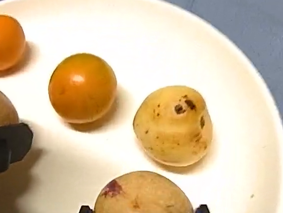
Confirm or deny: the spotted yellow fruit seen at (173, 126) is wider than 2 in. no
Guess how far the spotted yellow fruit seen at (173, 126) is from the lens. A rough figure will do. 5 in
